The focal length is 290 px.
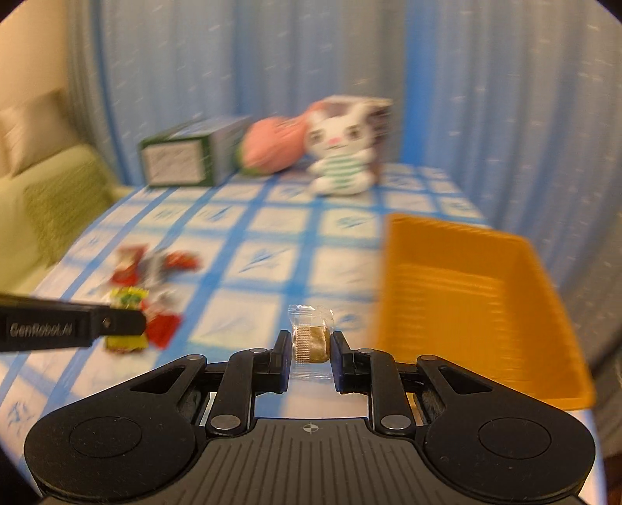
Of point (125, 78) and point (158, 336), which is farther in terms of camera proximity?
point (125, 78)

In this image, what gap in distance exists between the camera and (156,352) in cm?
28.1

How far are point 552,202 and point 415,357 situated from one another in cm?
78.5

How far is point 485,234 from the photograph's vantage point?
347mm

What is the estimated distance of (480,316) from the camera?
318mm

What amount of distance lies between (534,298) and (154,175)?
0.765 metres

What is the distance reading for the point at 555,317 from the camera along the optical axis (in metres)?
0.226

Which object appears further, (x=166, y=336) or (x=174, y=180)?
(x=174, y=180)

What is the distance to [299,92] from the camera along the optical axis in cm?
77.8

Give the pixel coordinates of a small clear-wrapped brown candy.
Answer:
(311,338)

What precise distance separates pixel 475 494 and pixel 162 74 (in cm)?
130.0

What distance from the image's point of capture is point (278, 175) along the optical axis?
2.174 ft

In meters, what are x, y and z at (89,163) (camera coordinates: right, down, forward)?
(-1.041, -0.504, 1.028)

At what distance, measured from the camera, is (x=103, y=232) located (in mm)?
480

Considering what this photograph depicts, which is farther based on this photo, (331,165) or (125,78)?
(125,78)

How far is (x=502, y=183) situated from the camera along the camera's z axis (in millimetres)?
671

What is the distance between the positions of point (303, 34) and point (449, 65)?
429 mm

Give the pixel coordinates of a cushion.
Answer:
(51, 210)

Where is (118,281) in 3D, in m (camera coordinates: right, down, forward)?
(-0.270, 0.017, 0.351)

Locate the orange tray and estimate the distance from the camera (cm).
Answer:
(478,311), 32.3 cm
